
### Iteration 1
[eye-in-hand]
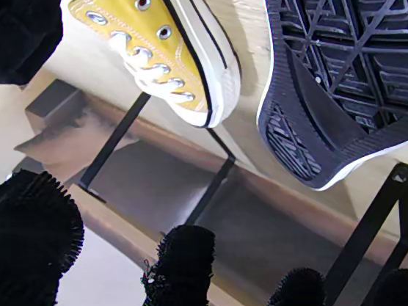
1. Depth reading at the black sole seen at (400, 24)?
10.2 centimeters
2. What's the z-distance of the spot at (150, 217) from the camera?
64.8 centimeters

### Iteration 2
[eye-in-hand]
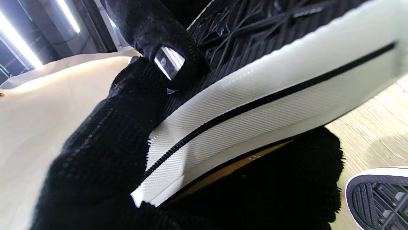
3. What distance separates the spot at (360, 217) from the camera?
16.0 centimeters

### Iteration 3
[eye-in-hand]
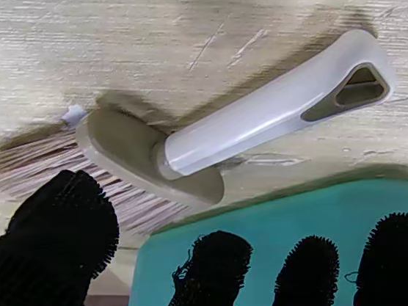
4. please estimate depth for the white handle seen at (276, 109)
14.4 centimeters

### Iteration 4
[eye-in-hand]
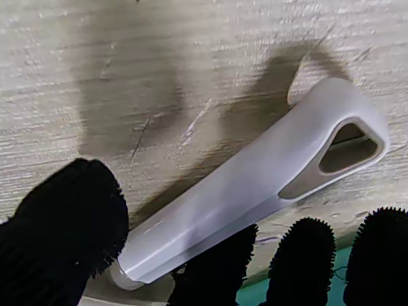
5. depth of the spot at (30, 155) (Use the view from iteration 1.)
78.7 centimeters
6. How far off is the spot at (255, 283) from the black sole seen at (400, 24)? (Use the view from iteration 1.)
48.1 centimeters
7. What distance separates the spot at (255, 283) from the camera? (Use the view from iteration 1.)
53.3 centimeters
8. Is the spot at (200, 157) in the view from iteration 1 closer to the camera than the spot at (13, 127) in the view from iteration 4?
no
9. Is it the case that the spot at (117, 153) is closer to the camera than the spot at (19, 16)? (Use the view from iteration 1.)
no
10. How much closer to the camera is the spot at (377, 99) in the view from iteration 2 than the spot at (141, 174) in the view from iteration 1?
52.4 centimeters
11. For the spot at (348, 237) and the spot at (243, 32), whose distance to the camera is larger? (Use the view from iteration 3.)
the spot at (348, 237)
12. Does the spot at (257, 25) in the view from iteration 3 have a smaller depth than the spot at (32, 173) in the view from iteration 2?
yes
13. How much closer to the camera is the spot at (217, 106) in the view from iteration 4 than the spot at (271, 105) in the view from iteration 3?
4.1 centimeters
